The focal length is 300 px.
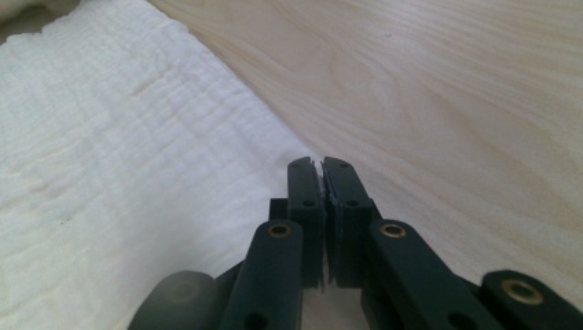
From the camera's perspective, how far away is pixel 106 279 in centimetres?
9.4

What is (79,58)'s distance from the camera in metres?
0.209

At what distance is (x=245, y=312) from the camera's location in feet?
0.155

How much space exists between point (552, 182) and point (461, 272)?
1.76 inches

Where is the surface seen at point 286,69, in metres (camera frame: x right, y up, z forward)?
(-0.002, 0.050, 0.156)

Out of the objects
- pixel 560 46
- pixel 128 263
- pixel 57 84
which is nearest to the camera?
pixel 128 263

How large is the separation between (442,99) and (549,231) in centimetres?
6.1

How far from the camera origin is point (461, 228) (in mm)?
97

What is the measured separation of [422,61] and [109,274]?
15.2 cm

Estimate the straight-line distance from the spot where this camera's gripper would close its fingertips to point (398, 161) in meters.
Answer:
0.033

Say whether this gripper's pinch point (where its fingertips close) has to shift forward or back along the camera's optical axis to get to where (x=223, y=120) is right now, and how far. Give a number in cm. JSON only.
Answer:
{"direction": "forward", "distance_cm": 2.2}

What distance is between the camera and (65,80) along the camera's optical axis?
19.7 centimetres

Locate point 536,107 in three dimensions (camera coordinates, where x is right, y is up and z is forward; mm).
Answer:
(94, 22, 113)

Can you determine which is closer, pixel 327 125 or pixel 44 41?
pixel 327 125

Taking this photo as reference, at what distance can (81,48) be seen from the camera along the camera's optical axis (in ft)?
0.705

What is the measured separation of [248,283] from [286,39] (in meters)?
0.150

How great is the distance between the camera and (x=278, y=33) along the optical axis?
0.175 metres

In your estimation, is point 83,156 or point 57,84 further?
point 57,84

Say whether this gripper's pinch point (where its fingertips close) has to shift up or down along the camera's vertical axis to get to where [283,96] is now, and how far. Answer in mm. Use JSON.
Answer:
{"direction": "up", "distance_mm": 40}

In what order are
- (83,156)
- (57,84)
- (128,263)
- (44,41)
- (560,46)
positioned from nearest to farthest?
(128,263), (560,46), (83,156), (57,84), (44,41)

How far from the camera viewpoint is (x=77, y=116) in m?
0.172

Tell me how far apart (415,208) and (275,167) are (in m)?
0.051

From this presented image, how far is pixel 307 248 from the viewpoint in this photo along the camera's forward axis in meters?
0.075

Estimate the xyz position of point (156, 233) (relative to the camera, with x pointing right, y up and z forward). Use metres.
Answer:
(-0.045, -0.023, 0.100)

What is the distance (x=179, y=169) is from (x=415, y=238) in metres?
0.090

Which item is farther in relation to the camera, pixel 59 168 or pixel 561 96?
pixel 59 168

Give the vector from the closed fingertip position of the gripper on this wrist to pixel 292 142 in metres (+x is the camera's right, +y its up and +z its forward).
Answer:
(-0.008, 0.015, 0.007)
